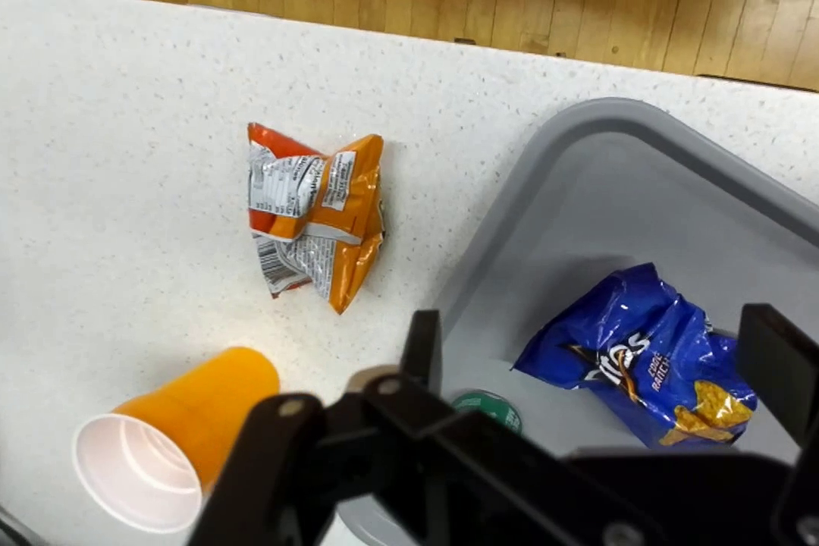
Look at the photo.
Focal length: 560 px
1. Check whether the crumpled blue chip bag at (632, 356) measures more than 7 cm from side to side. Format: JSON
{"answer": true}
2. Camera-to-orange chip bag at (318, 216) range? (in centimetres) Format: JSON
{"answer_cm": 34.2}
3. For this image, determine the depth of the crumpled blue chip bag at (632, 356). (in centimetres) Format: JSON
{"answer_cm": 33.4}
